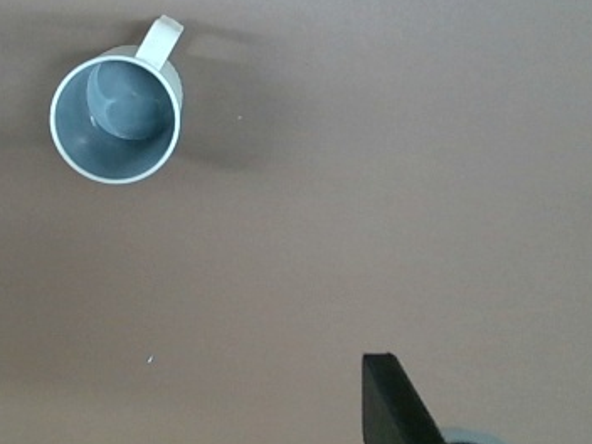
1. Figure out if the end effector must move up or down in its own image frame to point at the cup at (116, 108).
Up.
2. Figure out if the end effector must move up or down in its own image frame to point at the handle at (165, 32).
Up.
3. L/R offset to the cup at (116, 108) from the tips? A rough figure will do.
Left by 60 millimetres.
4. Which way to the handle at (165, 32) from the tool tip, left or right?
Left.
